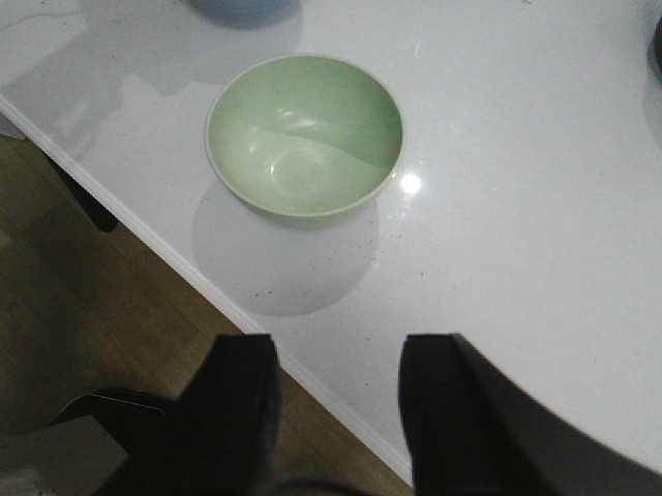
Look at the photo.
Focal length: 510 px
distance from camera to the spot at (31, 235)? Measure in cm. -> approximately 121.2 cm
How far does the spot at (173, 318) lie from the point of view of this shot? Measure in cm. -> approximately 112.9 cm
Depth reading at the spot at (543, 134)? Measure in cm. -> approximately 41.3 cm
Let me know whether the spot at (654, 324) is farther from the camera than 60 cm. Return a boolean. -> false
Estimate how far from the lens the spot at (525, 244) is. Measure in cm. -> approximately 37.1 cm
